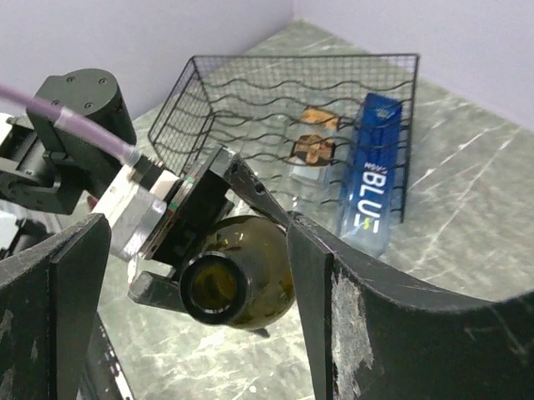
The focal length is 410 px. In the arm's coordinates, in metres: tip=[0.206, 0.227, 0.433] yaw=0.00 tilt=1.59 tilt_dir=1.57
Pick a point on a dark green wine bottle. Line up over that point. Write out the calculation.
Dark green wine bottle: at (235, 281)
Going straight down, the gripper lands: below the picture
Gap right in the picture ≈ 0.005 m
Gap up in the picture ≈ -0.003 m
Picture right, in the arm's axes = (cos(yaw), sin(yaw)) = (cos(0.00), sin(0.00)) = (1.000, 0.000)
Picture up, in the arm's axes = (-sin(yaw), cos(yaw)) = (0.000, 1.000)
Move = gap right × picture right + gap up × picture up = 0.005 × (1.000, 0.000) + (-0.003) × (0.000, 1.000) = (0.005, -0.003) m
New position = tip + move = (0.206, 0.227) + (0.005, -0.003) = (0.211, 0.224) m
Length of the move = √(0.005² + (-0.003)²) = 0.006 m
Lined up to begin with (within 0.02 m)? 0.006 < 0.02, so yes
